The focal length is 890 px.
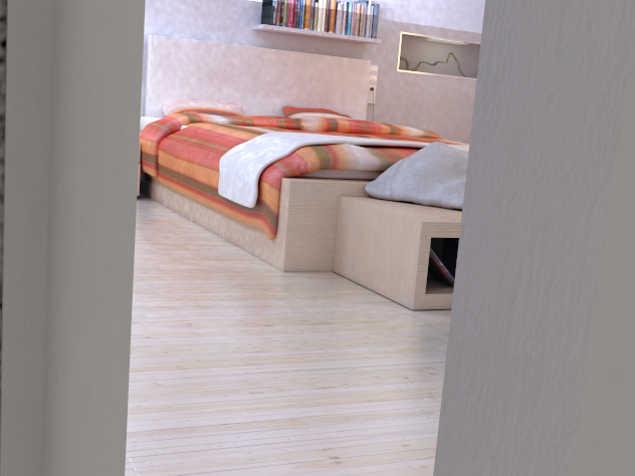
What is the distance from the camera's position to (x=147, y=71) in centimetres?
611

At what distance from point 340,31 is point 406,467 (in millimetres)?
5155

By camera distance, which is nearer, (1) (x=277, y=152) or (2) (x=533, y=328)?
(2) (x=533, y=328)

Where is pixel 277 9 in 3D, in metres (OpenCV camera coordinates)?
(-0.27, -1.58, 6.24)

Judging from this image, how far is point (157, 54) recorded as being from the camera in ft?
19.9

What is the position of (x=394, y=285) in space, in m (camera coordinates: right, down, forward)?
(0.27, 0.17, 3.10)

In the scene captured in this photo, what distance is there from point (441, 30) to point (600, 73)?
649 centimetres

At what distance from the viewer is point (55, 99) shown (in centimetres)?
110

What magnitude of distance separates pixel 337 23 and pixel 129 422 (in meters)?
5.02

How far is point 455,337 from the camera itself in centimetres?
93

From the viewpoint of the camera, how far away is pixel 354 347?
2.47m

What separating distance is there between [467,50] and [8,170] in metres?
6.73

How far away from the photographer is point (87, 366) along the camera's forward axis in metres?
0.90

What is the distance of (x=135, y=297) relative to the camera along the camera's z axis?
9.38 ft

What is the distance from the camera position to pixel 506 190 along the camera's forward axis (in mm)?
851

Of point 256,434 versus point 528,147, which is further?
point 256,434

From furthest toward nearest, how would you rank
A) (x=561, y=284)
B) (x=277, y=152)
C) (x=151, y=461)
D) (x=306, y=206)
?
(x=277, y=152) → (x=306, y=206) → (x=151, y=461) → (x=561, y=284)

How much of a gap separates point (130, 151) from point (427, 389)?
5.00 feet

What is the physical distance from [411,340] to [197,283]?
35.3 inches

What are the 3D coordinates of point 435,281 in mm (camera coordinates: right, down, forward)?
(432, 160, 3235)

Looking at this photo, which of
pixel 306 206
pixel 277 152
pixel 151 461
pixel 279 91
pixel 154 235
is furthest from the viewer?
pixel 279 91

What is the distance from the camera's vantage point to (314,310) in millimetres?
2879

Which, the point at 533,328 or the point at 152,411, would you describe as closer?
the point at 533,328
